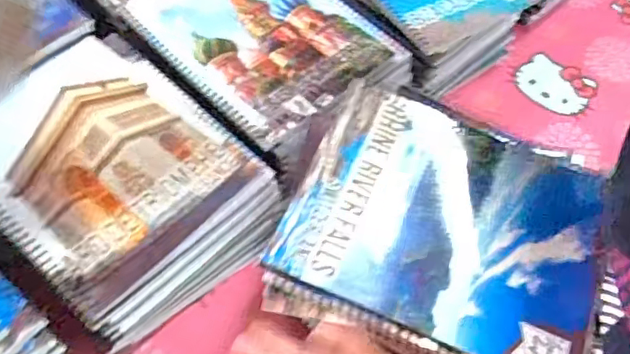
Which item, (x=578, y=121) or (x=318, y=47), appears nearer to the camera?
(x=318, y=47)

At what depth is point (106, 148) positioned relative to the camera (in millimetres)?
420

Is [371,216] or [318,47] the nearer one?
[371,216]

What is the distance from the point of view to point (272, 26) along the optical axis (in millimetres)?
498

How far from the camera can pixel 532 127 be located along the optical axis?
555mm

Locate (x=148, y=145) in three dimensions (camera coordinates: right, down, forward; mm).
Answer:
(-121, -24, 422)

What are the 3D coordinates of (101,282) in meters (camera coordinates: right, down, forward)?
(-0.134, 0.067, 0.365)

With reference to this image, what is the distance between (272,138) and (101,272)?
0.492ft

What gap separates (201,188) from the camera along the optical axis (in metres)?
0.405

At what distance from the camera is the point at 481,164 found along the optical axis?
1.249 ft

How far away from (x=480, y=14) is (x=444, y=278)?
10.81 inches

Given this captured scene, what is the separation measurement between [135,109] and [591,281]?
13.55 inches

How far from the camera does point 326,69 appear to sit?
46.9cm

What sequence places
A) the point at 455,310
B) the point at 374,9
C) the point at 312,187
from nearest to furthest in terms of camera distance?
1. the point at 455,310
2. the point at 312,187
3. the point at 374,9

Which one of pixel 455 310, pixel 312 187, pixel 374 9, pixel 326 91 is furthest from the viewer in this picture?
pixel 374 9

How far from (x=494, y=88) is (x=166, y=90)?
1.076 feet

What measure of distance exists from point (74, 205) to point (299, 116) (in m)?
0.171

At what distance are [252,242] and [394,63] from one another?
0.628ft

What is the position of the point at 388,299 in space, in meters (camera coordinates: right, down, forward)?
(0.045, 0.074, 0.344)

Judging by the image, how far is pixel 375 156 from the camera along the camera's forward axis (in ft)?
1.273

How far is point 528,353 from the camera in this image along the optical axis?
0.328 metres

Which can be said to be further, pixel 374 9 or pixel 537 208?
pixel 374 9

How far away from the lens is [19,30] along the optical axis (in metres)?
0.475
